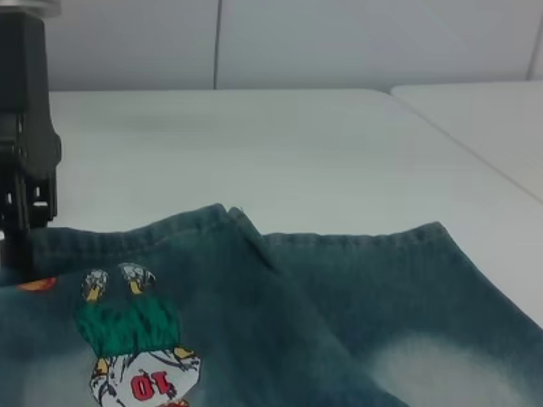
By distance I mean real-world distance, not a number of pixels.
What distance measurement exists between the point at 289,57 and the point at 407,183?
0.27 m

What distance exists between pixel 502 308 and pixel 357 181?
0.669 feet

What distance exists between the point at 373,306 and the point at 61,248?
0.21 m

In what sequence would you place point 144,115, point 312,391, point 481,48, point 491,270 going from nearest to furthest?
point 312,391 < point 491,270 < point 144,115 < point 481,48

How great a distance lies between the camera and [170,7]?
2.754 ft

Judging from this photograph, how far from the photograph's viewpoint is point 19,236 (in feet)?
1.67

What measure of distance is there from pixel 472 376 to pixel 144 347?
18.1 cm

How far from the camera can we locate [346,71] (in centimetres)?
93.3

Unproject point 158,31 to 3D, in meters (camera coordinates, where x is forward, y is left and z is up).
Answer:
(0.849, 0.117, 0.178)

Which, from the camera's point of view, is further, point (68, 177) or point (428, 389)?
point (68, 177)

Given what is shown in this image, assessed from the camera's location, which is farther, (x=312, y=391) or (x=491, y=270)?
(x=491, y=270)

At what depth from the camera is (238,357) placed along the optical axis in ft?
1.50

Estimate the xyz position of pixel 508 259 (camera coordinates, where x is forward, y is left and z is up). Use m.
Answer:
(0.594, -0.166, -0.039)

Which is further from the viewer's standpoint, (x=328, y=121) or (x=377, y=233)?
(x=328, y=121)

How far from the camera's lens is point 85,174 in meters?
0.66

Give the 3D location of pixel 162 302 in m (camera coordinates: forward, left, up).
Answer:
(0.499, 0.066, -0.061)

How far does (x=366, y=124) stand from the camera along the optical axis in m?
0.83

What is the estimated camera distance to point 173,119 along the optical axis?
31.37 inches

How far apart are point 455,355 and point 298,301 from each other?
94 mm

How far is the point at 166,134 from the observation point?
761 mm

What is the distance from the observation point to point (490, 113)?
88.8 centimetres

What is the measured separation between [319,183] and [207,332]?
242 mm

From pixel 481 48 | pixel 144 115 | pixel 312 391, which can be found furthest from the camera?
pixel 481 48
